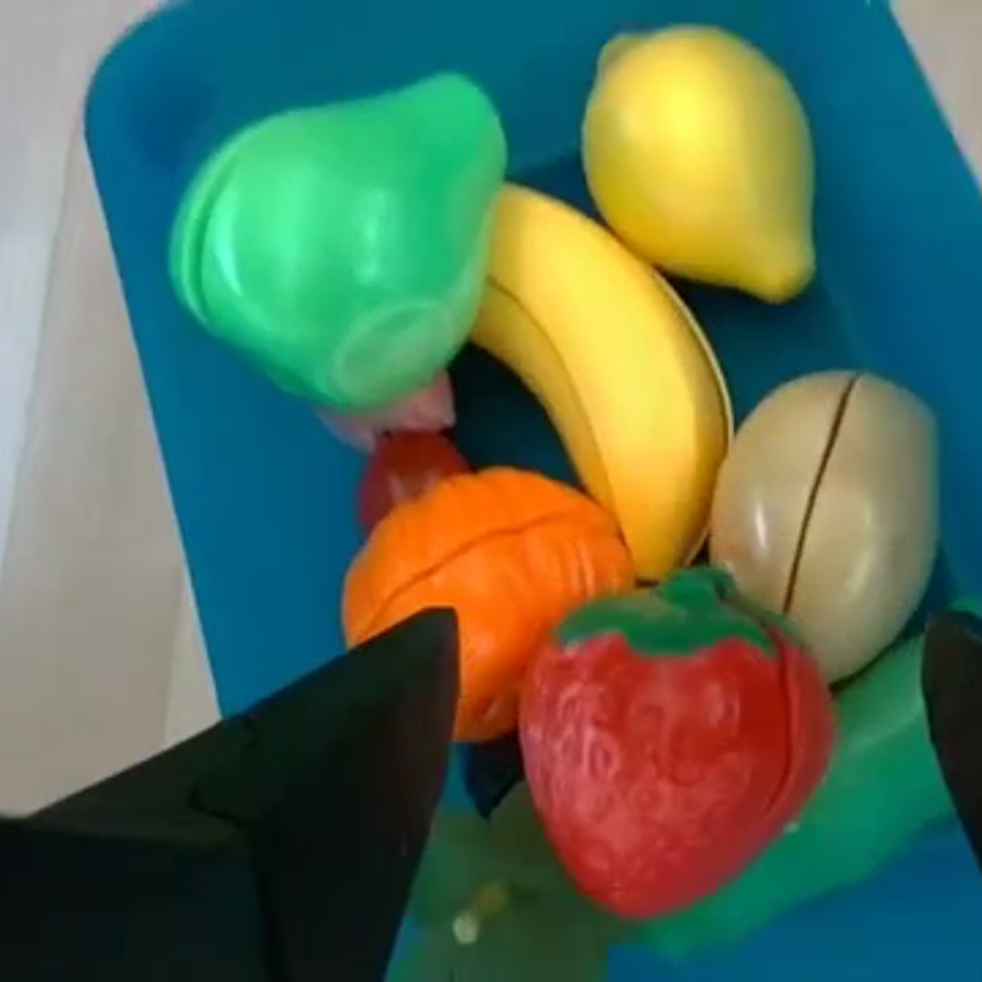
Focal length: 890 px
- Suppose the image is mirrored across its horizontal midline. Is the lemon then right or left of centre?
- right
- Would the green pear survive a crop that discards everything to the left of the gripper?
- no
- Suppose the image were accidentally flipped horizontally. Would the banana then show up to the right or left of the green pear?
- left
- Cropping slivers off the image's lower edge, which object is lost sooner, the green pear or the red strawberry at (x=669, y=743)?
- the red strawberry
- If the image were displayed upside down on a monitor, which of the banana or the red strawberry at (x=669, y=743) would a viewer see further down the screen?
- the banana
